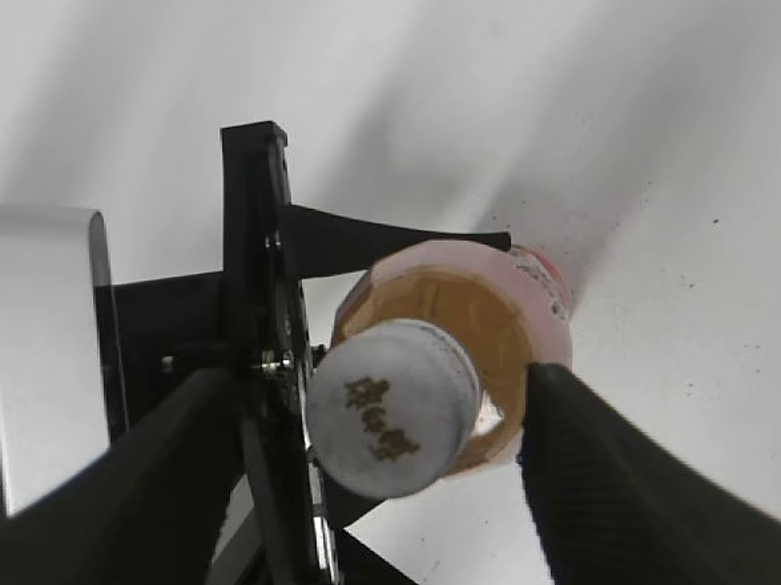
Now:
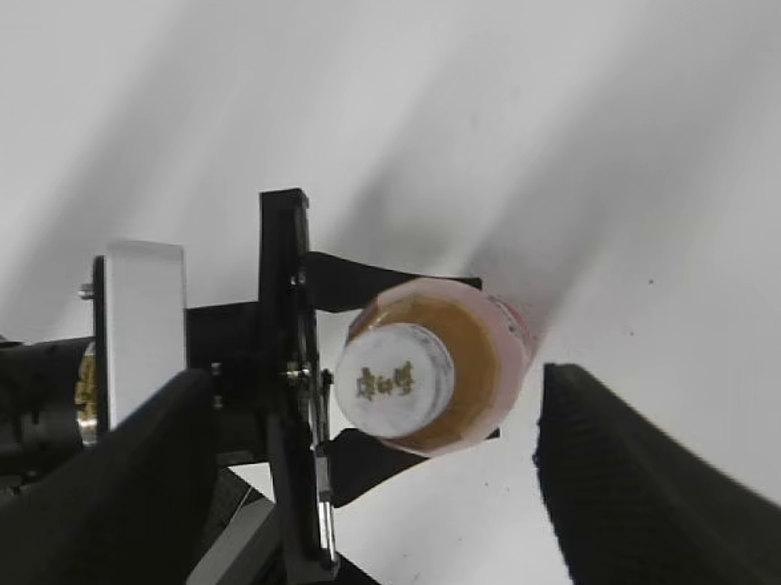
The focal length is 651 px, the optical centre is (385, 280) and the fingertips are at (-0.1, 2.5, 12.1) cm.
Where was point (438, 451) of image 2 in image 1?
[457, 475]
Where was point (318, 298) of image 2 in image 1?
[300, 266]
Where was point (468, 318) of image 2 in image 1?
[495, 300]
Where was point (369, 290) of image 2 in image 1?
[367, 251]
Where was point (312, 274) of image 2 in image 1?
[290, 235]
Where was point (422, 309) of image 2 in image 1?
[430, 291]
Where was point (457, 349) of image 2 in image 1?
[476, 350]
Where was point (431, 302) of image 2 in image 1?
[443, 279]
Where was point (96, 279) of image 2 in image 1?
out of view
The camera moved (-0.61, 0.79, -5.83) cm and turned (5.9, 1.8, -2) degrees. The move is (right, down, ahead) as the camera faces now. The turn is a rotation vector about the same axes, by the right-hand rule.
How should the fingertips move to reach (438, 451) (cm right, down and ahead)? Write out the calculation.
In image 1: (457, 475)
Lens distortion: small
Corrected for the turn = (457, 475) rotated by (-5.9, -1.8, 2) degrees = (430, 552)
Disparity in y = 552 - 451 = 101 px
Pixels from centre = 552 - 280 = 272 px
Depth = (focal length * move down - pixels from centre * move ahead) / disparity = (651 * 0.79 - 272 * (-5.83)) / 101 = (514.29 - (-1585.76)) / 101 = 2100.05 / 101 = 20.8 cm
Right of the camera = (x - centre x) * depth / focal length = (438 - 385) * 20.8 / 651 = 1.7 cm
Down from the camera = (y - centre y) * depth / focal length = (451 - 280) * 20.8 / 651 = 5.5 cm
Offset = (right, down, depth) - fingertips = (1.7, 5.5, 20.8) - (-0.1, 2.5, 12.1) = (1.8, 3.0, 8.7) cm
If I closed now, would that point be between the fingertips? no
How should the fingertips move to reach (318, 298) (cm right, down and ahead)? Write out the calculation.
In image 1: (300, 266)
Lens distortion: small
Corrected for the turn = (300, 266) rotated by (-5.9, -1.8, 2) degrees = (278, 330)
Disparity in x = 278 - 318 = -40 px
Pixels from centre = 278 - 385 = -107 px
Depth = (focal length * move right - pixels from centre * move ahead) / disparity = (651 * (-0.61) - (-107) * (-5.83)) / (-40) = (-397.11 - 623.81) / (-40) = -1020.92 / (-40) = 25.5 cm
Right of the camera = (x - centre x) * depth / focal length = (318 - 385) * 25.5 / 651 = -2.6 cm
Down from the camera = (y - centre y) * depth / focal length = (298 - 280) * 25.5 / 651 = 0.7 cm
Offset = (right, down, depth) - fingertips = (-2.6, 0.7, 25.5) - (-0.1, 2.5, 12.1) = (-2.5, -1.8, 13.4) cm
If I closed now, would that point be between the fingertips? no
